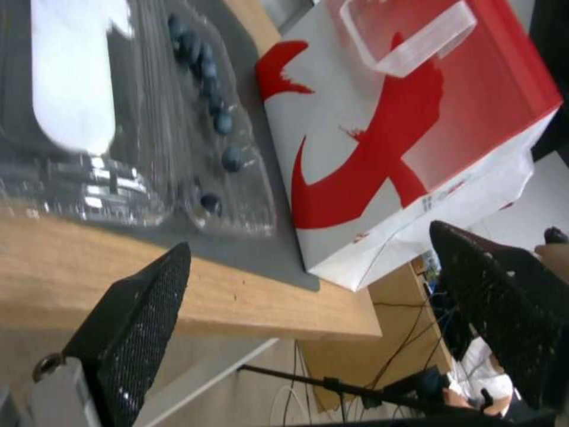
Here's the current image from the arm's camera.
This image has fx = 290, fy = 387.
The spot at pixel 508,61 sits 27.3 centimeters from the camera.
Looking through the camera, the spot at pixel 257,388 is about 149.0 centimeters away.
Comparing the spot at pixel 280,278 and the spot at pixel 556,286, the more distant object is the spot at pixel 280,278.
Between the spot at pixel 276,259 and the spot at pixel 312,300, the distance is 7.5 centimeters.
The vector from the spot at pixel 556,286 to the spot at pixel 280,278 has a length of 23.2 centimeters.
The depth at the spot at pixel 312,300 is 34.5 centimeters.
From the lens, the spot at pixel 276,259 is about 30.0 centimeters away.
